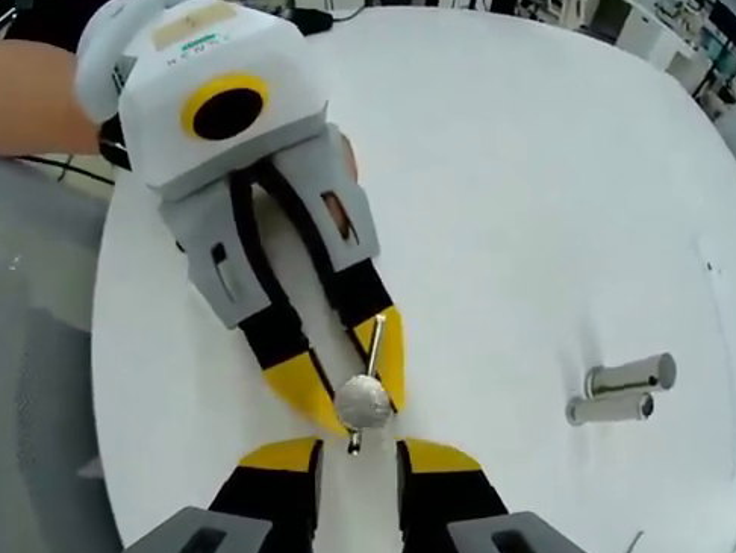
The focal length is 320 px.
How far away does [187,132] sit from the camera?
2.65 inches

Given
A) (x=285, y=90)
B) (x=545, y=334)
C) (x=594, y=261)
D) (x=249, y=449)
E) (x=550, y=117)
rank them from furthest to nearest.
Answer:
(x=550, y=117) → (x=594, y=261) → (x=545, y=334) → (x=249, y=449) → (x=285, y=90)

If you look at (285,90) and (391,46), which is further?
(391,46)

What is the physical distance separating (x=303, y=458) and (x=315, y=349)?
0.284 feet

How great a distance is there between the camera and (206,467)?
0.143 metres

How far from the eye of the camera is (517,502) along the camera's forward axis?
0.137m

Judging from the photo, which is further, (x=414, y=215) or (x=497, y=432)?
(x=414, y=215)

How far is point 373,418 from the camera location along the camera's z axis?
101 mm

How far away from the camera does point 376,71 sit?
273 millimetres

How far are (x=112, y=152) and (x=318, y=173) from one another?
0.376 ft

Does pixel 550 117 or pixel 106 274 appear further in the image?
pixel 550 117

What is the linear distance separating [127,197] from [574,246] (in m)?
0.362

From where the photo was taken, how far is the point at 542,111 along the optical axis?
0.261 meters

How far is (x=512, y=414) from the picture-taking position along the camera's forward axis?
0.158 meters

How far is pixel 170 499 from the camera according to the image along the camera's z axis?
0.432 ft

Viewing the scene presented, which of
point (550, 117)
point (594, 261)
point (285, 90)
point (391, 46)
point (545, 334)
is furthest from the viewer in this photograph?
point (391, 46)

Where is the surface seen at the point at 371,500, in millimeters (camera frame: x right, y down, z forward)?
(4, 118, 140)

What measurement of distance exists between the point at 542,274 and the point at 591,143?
0.186 m

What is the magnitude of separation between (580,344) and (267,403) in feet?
0.646

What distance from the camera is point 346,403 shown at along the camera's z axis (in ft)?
0.340

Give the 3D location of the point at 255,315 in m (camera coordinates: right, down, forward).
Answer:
(-0.045, 0.015, 0.122)

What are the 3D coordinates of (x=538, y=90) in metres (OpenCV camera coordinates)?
(0.191, -0.210, 0.277)
